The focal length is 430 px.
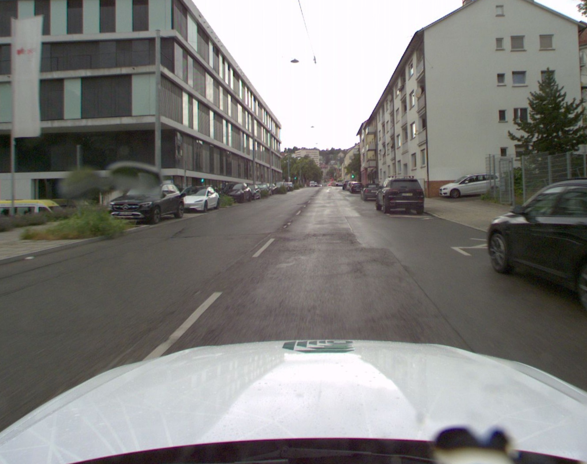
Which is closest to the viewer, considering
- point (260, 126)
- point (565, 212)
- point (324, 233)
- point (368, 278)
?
point (565, 212)

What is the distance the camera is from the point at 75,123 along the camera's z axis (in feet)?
102

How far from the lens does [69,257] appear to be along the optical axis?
35.7 feet

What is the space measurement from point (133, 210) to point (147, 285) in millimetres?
10336

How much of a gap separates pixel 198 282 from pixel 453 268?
4639 millimetres

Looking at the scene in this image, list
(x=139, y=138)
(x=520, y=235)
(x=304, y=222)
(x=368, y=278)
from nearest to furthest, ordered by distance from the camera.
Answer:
(x=520, y=235), (x=368, y=278), (x=304, y=222), (x=139, y=138)

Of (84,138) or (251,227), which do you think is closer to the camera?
(251,227)

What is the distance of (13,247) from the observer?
39.8 ft

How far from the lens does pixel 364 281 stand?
7192 mm

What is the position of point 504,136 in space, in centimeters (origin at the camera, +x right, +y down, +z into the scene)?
(1590, -712, 3096)

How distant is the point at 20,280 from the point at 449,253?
28.7 ft

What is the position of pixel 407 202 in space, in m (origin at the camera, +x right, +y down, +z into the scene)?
(5.55, -1.44, 20.37)

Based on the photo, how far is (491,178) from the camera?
1007 inches

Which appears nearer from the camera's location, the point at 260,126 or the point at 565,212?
the point at 565,212

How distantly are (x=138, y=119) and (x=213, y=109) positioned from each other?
47.0 ft

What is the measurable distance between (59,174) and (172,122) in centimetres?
1011

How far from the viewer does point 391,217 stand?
19.7m

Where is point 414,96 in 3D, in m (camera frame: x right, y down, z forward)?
(9.98, -10.98, 33.70)

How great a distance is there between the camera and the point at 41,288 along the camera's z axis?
7.69 metres

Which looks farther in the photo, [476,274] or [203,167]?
[203,167]

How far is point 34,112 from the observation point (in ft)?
53.1

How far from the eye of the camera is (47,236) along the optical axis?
1301cm

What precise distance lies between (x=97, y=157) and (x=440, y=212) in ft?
87.1
